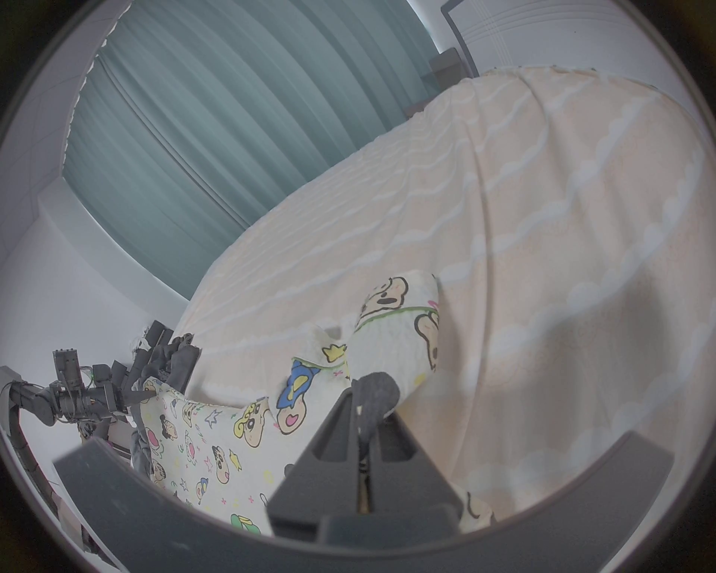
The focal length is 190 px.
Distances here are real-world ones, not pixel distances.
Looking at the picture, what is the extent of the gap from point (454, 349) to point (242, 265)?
68.7 centimetres

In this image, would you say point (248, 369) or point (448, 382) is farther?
point (248, 369)

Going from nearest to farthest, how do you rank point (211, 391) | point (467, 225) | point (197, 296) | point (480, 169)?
1. point (467, 225)
2. point (480, 169)
3. point (211, 391)
4. point (197, 296)

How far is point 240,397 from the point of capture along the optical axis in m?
0.205

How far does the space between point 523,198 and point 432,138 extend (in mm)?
273

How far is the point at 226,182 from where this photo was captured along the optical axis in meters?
1.135

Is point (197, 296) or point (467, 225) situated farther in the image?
point (197, 296)

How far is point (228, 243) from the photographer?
1.504 m

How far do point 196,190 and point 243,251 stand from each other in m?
1.021

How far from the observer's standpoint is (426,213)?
209 millimetres

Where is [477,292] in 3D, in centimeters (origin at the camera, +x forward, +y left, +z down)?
(11.8, -8.1, 0.4)

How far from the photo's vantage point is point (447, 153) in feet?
0.785

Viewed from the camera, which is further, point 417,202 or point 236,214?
point 236,214

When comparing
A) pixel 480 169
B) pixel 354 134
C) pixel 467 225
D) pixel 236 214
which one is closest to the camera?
pixel 467 225

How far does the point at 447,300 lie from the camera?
13.1cm

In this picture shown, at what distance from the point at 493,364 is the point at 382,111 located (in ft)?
4.536

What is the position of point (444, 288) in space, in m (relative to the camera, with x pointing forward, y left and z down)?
(0.138, -0.065, 0.001)

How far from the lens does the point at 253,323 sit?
0.986 ft

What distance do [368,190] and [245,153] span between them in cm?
121.6

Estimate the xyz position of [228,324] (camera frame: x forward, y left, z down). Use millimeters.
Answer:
(369, 282, 81)

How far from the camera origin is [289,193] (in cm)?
126.1

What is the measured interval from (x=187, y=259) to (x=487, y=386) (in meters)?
2.367

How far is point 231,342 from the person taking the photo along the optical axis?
12.17 inches
